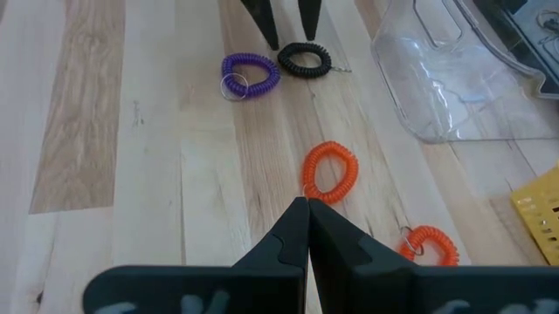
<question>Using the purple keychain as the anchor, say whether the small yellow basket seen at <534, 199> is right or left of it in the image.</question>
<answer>Right.</answer>
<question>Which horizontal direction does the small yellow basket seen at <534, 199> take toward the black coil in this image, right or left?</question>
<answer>Left.</answer>
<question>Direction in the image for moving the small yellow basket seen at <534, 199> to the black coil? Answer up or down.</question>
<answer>Up.</answer>
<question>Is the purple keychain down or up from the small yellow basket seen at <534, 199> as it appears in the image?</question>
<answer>Up.</answer>
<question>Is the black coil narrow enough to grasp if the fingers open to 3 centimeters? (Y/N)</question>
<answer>N.</answer>
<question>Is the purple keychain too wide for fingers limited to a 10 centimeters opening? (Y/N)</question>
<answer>N.</answer>
